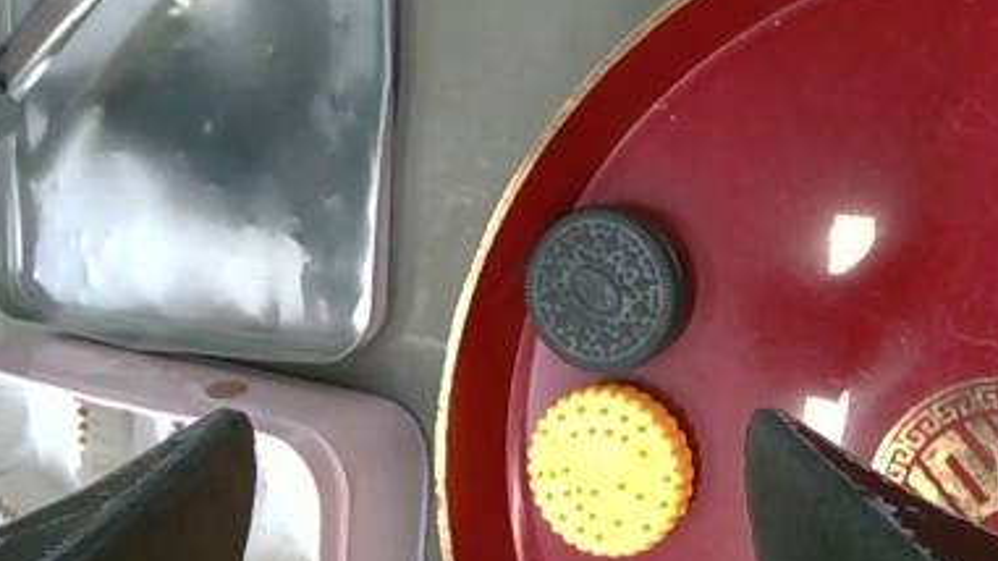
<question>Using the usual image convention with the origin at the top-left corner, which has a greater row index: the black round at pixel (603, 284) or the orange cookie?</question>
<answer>The orange cookie</answer>
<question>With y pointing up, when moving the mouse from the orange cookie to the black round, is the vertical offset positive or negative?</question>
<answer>Positive</answer>
